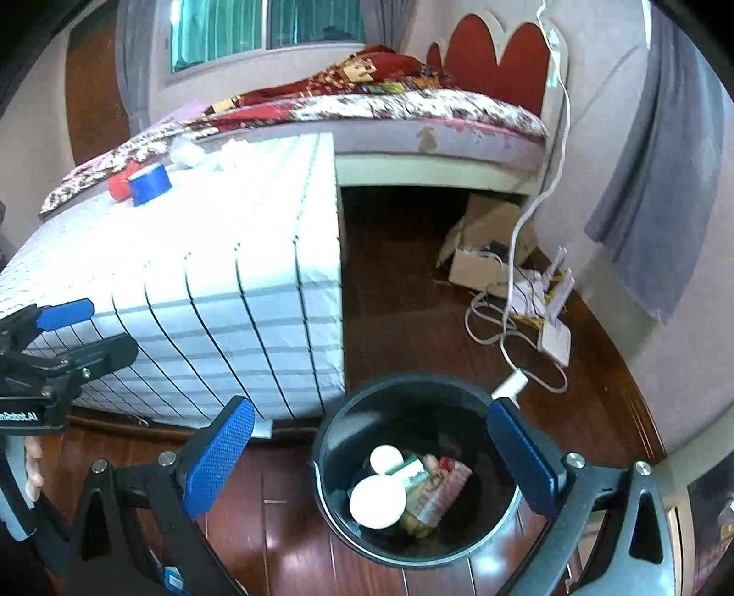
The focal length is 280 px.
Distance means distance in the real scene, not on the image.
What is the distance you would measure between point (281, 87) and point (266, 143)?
1208 mm

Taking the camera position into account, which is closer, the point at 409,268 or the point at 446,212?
the point at 409,268

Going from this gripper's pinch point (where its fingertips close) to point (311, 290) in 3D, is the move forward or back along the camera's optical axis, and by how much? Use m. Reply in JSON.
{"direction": "forward", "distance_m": 0.085}

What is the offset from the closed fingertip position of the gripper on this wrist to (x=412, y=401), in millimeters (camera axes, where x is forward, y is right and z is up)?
(243, 57, -81)

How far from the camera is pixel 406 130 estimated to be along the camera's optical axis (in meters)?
0.630

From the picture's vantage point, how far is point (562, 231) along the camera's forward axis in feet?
2.492

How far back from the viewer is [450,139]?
2.159ft

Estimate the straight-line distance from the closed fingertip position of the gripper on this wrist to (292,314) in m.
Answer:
0.125

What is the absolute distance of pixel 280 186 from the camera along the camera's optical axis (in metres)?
0.276

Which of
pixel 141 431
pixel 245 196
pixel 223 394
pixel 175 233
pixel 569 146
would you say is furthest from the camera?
pixel 569 146

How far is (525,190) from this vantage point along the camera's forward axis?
80.7 centimetres

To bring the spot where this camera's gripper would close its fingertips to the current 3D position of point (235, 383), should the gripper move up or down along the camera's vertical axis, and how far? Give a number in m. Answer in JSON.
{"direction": "down", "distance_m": 0.042}

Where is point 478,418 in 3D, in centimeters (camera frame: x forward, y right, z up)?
(33.4, 14.3, -13.5)

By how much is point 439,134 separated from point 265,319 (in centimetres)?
71.4

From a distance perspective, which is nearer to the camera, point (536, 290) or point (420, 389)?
point (420, 389)

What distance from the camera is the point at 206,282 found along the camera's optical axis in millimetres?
189

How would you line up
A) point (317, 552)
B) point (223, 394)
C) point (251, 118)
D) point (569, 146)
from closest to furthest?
1. point (223, 394)
2. point (317, 552)
3. point (251, 118)
4. point (569, 146)

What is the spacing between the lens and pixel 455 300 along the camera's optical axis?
2.616 ft

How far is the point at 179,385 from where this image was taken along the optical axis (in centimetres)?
28.1

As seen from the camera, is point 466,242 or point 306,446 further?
point 466,242

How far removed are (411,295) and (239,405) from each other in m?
0.740

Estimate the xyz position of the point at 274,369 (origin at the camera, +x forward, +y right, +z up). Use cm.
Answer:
(28.4, -10.2, -5.7)

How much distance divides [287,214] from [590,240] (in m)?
0.864

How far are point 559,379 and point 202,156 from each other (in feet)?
3.237

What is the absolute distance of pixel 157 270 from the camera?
18.1 cm

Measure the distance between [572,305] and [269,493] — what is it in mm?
975

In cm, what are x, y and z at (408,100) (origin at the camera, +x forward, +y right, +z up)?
(59.6, 10.6, 58.9)
